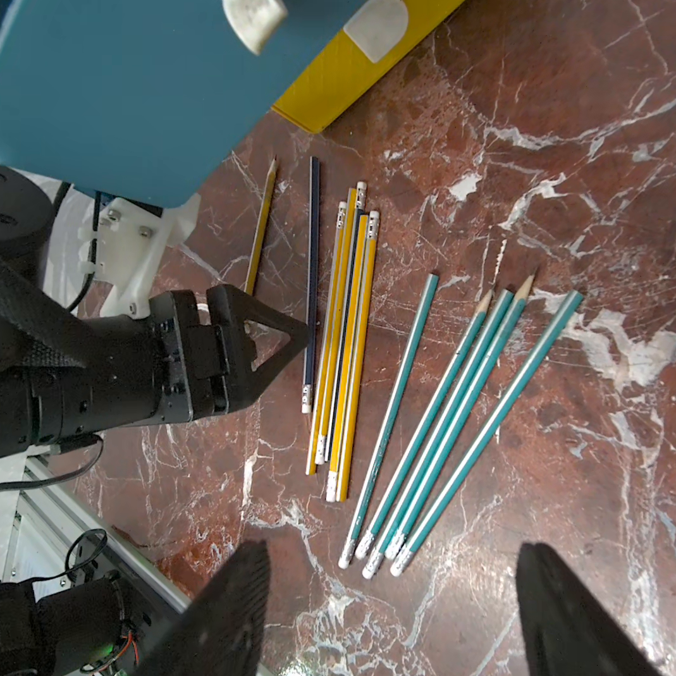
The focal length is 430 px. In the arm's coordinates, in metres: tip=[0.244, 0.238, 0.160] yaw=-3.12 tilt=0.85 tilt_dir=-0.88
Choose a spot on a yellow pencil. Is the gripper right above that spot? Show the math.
Yellow pencil: at (344, 451)
Going straight down, the gripper lands at: (564, 465)
Gap right in the picture ≈ -0.140 m
Gap up in the picture ≈ -0.003 m
Picture right, in the arm's axes = (cos(yaw), sin(yaw)) = (cos(-3.12), sin(-3.12)) = (-1.000, -0.022)
Picture up, in the arm's axes = (-sin(yaw), cos(yaw)) = (0.022, -1.000)
Move = gap right * picture right + gap up * picture up = -0.140 * (-1.000, -0.022) + (-0.003) * (0.022, -1.000) = (0.140, 0.006) m
Target = tip + move = (0.244, 0.238) + (0.140, 0.006) = (0.384, 0.244) m
Distance to move = sqrt(0.140^2 + 0.006^2) = 0.140 m
Lined up (within 0.02 m)? 0.140 >= 0.02, so no
